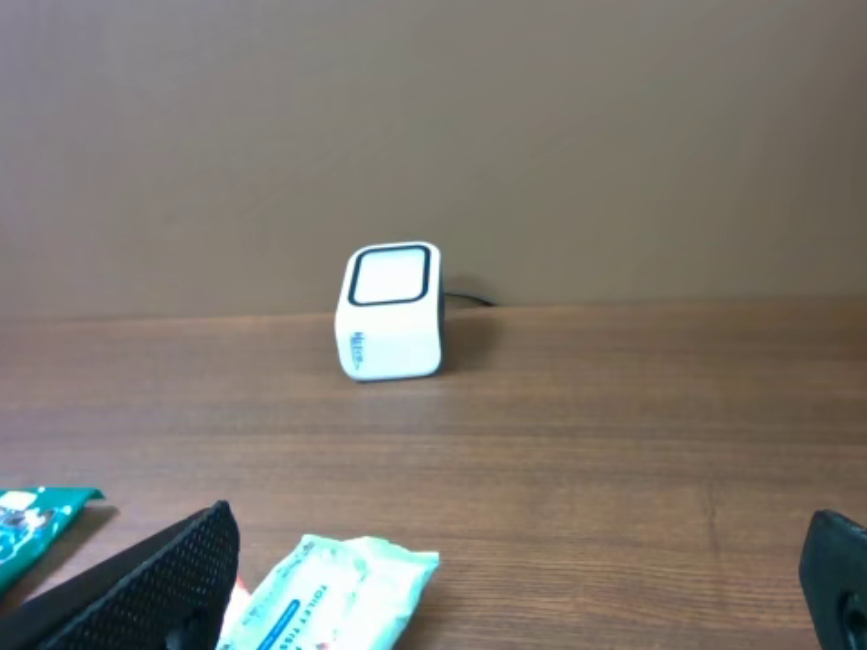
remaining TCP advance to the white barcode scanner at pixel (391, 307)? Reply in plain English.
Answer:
39.6cm from the fingertips.
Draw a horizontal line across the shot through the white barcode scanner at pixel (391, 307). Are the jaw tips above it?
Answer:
No.
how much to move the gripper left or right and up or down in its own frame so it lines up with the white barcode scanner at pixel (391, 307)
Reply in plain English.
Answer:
It's 11.5cm left and 12.8cm down in the gripper's frame.
